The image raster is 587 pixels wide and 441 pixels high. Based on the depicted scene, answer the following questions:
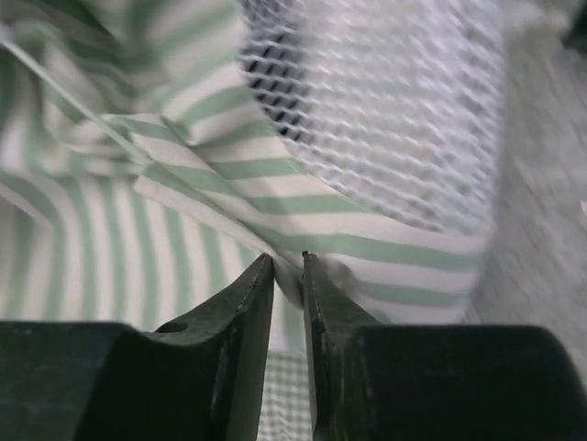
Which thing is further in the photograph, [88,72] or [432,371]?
[88,72]

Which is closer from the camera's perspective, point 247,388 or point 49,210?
point 247,388

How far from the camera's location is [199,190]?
16.3 centimetres

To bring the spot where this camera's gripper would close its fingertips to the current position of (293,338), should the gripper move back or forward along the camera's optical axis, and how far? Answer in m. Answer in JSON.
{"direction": "forward", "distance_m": 0.022}

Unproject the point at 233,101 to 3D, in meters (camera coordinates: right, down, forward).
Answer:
(-0.028, -0.049, 0.150)

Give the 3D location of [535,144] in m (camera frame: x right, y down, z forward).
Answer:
(0.120, -0.038, 0.182)

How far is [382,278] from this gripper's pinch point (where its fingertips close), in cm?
4.0

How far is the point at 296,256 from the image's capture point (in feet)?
0.53

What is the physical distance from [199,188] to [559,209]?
0.603 ft

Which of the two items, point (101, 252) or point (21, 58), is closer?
point (21, 58)

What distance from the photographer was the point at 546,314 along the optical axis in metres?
0.20

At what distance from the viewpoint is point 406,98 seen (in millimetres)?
144

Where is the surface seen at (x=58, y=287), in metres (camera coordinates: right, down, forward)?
(-0.131, 0.037, 0.193)

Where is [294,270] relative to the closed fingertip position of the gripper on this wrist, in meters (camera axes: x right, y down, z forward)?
(0.003, 0.004, 0.011)

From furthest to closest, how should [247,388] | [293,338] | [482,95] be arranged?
1. [293,338]
2. [482,95]
3. [247,388]

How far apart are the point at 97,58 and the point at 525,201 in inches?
8.83

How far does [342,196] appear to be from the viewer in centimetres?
15.1

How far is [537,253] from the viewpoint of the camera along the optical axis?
196 mm

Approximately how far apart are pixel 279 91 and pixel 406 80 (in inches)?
2.04

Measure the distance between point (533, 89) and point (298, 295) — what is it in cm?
15.2

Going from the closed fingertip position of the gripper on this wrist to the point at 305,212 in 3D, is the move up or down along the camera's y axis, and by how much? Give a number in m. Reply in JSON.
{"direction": "up", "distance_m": 0.021}

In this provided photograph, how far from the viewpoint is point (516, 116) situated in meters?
0.18

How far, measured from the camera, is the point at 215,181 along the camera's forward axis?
16.0 cm

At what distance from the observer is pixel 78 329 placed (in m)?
0.03

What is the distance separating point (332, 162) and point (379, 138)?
2.1cm

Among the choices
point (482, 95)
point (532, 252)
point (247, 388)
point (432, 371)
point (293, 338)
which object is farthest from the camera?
point (532, 252)

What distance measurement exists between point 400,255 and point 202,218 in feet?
0.29
